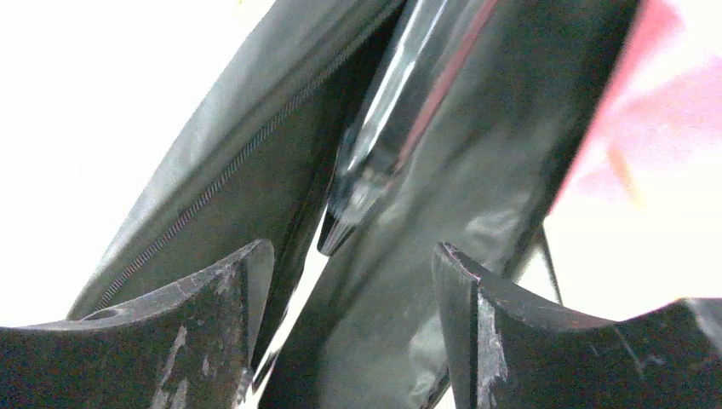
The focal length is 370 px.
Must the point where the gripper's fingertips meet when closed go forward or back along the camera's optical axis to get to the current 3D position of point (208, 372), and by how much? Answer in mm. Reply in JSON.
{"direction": "back", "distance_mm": 61}

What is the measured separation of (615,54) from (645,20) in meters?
0.016

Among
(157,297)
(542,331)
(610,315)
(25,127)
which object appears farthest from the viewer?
(25,127)

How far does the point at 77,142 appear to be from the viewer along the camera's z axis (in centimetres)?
66.2

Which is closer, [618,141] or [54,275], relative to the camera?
[618,141]

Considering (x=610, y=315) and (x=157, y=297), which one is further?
(x=610, y=315)

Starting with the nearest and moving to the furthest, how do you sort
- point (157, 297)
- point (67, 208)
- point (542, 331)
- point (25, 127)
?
point (542, 331)
point (157, 297)
point (25, 127)
point (67, 208)

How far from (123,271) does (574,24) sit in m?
0.230

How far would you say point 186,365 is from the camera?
3.07 inches

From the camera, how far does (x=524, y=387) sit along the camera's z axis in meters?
0.064

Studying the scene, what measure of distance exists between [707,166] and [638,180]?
21 millimetres

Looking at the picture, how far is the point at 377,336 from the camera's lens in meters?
0.263

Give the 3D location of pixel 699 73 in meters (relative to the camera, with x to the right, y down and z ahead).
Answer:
(0.126, -0.049, 0.139)

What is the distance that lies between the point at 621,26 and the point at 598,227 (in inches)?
3.49

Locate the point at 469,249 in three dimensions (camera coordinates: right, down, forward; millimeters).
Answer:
(61, 28, 222)

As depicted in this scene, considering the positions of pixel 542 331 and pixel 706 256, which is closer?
pixel 542 331

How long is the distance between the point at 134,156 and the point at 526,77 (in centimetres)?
77.4

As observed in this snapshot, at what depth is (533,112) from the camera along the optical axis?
0.193 meters

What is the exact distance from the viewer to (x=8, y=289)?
57.9 cm

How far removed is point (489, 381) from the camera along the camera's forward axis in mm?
81

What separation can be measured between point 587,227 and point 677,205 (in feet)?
0.111

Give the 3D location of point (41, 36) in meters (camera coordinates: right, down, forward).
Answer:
(-0.417, -0.213, 0.467)

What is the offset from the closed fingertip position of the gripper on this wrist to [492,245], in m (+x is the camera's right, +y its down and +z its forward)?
(0.078, 0.006, 0.063)

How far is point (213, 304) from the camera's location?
9.2 cm

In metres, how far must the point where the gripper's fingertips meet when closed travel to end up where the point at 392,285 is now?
0.116

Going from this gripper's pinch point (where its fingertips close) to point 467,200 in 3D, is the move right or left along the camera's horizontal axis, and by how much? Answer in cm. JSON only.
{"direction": "right", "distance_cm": 6.6}

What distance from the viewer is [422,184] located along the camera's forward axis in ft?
0.762
